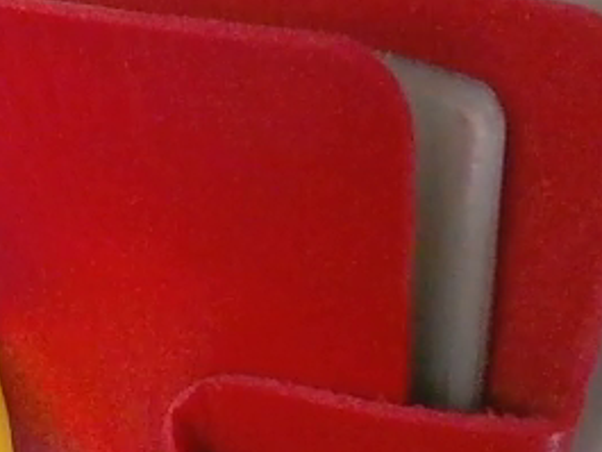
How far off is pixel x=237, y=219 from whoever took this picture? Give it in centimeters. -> 7.9 centimeters.
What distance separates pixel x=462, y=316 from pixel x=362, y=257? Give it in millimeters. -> 10 millimeters.
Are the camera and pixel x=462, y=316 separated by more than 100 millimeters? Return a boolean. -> False
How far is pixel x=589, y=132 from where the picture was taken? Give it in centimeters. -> 6.8 centimeters.
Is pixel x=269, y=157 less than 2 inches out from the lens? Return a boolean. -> False
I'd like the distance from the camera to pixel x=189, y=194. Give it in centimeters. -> 8.0 centimeters.
